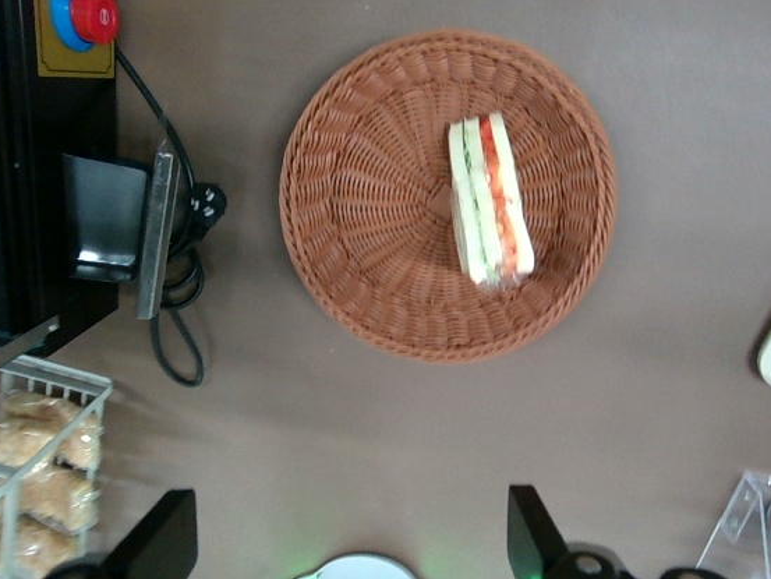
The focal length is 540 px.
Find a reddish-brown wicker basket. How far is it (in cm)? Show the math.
Location: (364, 183)
Edges: (280, 196), (614, 196)
Size in pixels = 614 - 280 = 334 px
Actual size ≈ 28.8 cm
Distance = focal length * actual size / size in pixels = 540 * 28.8 / 334 = 46.6 cm
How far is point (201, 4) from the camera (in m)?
0.470
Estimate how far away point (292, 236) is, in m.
0.485
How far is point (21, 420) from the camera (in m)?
0.557
